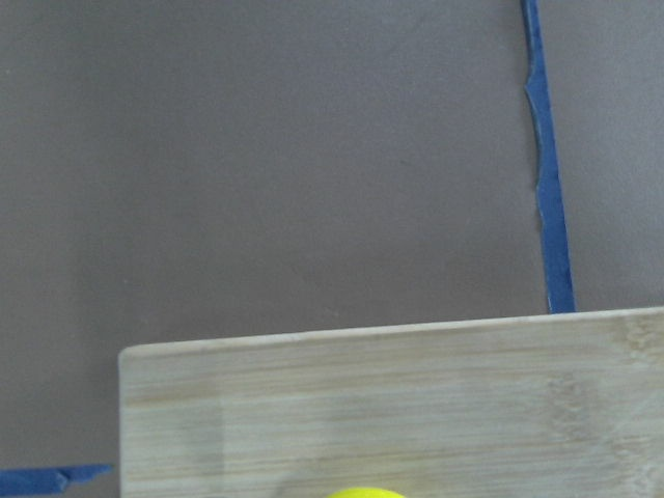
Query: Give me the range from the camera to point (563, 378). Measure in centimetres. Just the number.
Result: 16.7
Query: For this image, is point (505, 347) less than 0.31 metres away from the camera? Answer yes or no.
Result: yes
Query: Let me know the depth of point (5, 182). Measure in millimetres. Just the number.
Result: 201
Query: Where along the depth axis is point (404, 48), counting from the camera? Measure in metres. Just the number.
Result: 0.202
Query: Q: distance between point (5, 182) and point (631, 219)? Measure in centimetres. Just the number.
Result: 25.6
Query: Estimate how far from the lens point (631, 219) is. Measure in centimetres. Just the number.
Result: 18.9
